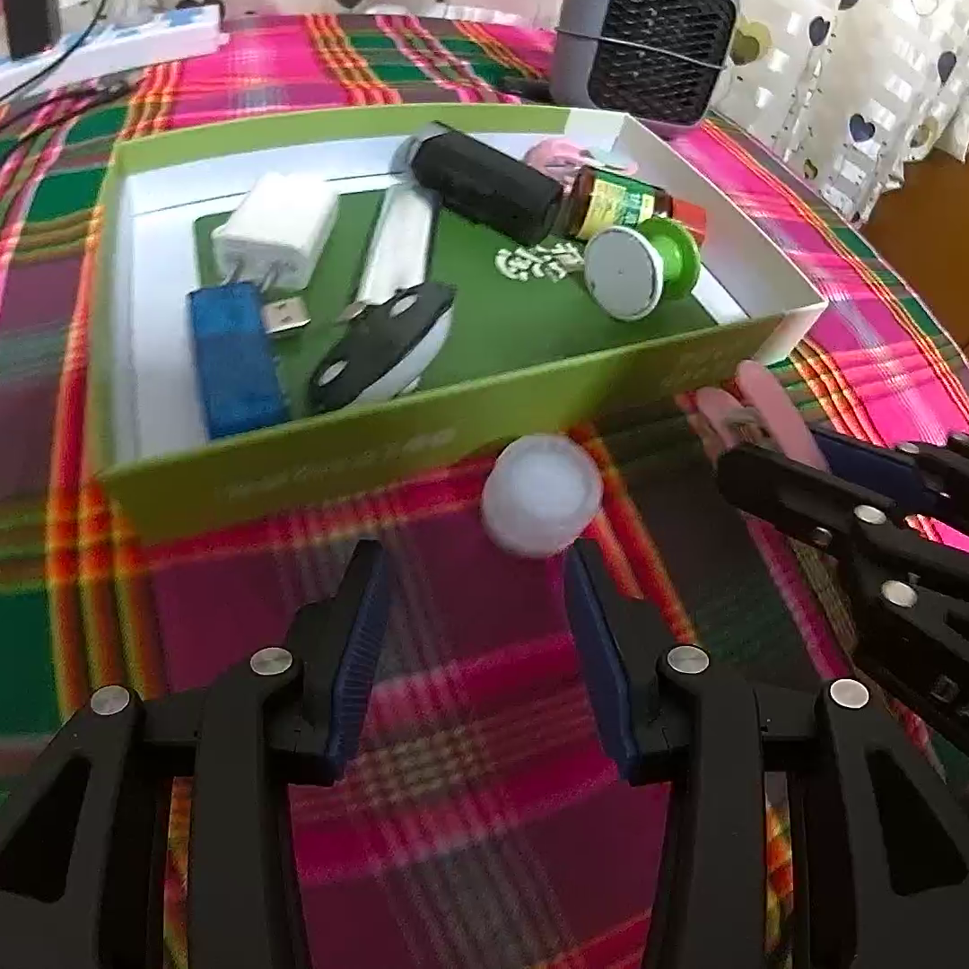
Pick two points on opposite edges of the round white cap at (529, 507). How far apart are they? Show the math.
Actual size ≈ 3.1 cm
Endpoints: (499, 545), (579, 446)
Size in the image = √((579 − 499)² + (545 − 446)²) = 127 px
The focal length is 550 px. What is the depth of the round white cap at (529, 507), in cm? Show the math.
Depth = focal length × actual size ÷ size in the image = 550 × 3.1 ÷ 127 = 13.4 cm
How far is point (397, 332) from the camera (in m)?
0.134
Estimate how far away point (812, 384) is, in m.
0.202
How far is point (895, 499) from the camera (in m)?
0.118
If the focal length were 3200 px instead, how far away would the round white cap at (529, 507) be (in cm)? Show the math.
Depth = focal length × actual size ÷ size in the image = 3200 × 3.1 ÷ 127 = 78.1 cm
